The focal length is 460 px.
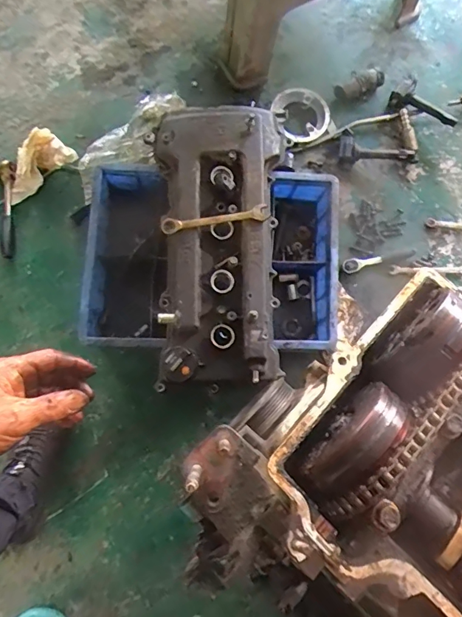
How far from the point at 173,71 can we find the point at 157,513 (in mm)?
864

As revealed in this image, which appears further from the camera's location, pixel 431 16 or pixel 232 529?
pixel 431 16

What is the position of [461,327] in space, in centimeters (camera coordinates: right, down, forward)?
(15.5, 1.2, 30.8)

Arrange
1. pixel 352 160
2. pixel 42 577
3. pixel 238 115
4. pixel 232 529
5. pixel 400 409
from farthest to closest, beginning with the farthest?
pixel 352 160 → pixel 42 577 → pixel 238 115 → pixel 232 529 → pixel 400 409

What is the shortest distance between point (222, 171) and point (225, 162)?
0.017 m

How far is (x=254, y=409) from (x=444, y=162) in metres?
0.675

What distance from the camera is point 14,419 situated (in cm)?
33.7

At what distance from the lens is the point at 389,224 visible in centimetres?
92.0

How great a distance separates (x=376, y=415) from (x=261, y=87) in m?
0.872

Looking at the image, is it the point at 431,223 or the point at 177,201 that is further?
the point at 431,223

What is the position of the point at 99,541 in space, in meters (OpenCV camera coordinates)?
(-0.230, 0.407, 0.800)

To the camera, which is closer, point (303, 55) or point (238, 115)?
point (238, 115)

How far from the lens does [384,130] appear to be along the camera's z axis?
0.933 m

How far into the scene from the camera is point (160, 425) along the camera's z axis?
82.7 centimetres

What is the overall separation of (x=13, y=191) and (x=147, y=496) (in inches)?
24.20

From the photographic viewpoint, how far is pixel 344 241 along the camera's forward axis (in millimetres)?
910

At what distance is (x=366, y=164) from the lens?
3.004ft

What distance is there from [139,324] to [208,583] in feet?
1.389

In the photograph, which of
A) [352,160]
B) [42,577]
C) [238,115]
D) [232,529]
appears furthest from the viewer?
[352,160]

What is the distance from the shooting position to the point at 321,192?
857 millimetres

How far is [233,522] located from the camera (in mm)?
373

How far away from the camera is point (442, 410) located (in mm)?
282

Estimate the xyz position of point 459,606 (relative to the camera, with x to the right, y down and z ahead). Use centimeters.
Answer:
(14.6, 18.9, 29.1)
